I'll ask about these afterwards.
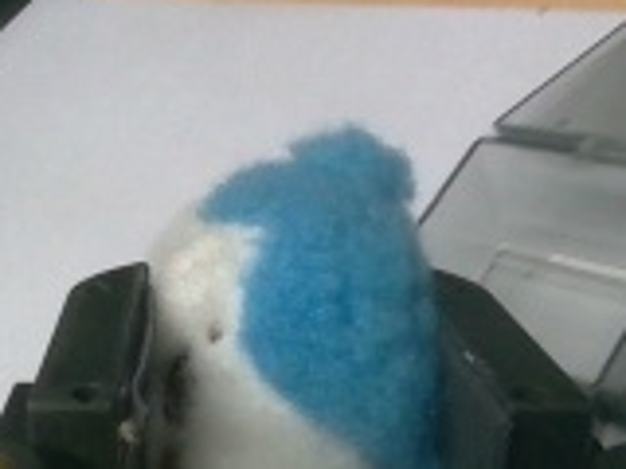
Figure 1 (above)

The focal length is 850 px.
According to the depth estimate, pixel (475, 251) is 28.2 cm from the camera.
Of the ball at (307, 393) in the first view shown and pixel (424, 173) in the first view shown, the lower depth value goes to the ball at (307, 393) in the first view shown.
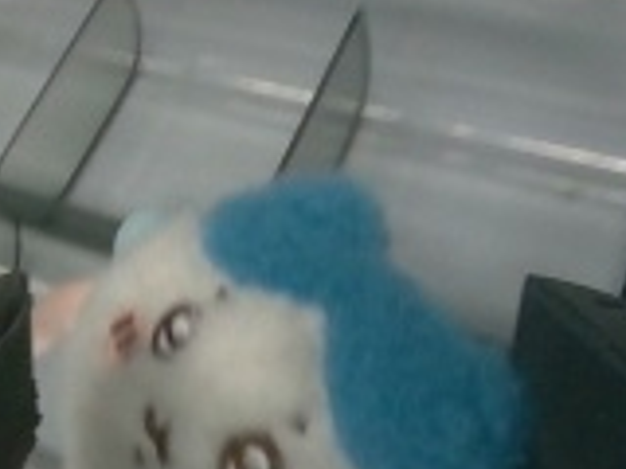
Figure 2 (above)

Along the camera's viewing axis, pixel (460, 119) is 18.5 cm out.
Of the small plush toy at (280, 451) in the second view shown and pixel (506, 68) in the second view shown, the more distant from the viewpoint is pixel (506, 68) in the second view shown.
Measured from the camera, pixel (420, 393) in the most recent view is 8.7 cm away.
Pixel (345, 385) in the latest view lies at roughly 9.2 cm from the camera.
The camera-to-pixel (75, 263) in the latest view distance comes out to 17.8 cm.
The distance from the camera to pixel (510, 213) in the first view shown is 28.8 cm.
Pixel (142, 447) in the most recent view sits 9.0 cm from the camera.
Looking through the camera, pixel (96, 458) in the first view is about 7.1 cm away.
